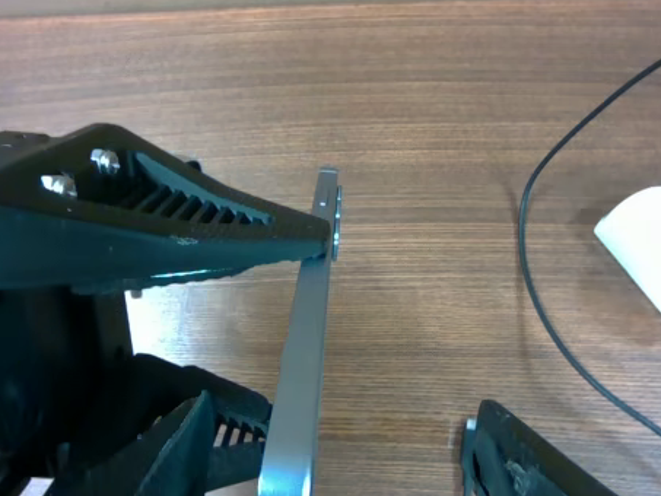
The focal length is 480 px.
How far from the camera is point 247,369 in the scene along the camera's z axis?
1.100 ft

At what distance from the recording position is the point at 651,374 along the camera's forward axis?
1.008ft

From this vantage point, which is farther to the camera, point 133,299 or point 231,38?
point 231,38

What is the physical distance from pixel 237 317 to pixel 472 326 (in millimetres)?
169

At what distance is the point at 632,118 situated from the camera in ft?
1.248

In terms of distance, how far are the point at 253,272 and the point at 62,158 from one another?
24.6 centimetres

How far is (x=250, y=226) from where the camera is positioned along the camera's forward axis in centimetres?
12.3

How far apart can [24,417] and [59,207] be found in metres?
0.063

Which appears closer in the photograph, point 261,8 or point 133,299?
point 133,299

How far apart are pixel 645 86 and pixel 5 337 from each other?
1.541 feet

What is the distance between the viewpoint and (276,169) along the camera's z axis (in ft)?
1.293

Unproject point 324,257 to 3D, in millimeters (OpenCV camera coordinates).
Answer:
(-1, 3, 126)

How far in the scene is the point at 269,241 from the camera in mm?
119

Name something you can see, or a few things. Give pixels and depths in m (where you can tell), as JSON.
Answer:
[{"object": "black charger cable", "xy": [539, 304]}, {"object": "phone", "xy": [307, 323], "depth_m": 0.101}]

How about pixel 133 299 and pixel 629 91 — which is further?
pixel 629 91

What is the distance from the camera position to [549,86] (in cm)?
39.9

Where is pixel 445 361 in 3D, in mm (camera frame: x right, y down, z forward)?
(80, 78, 324)

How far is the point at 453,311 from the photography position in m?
0.336
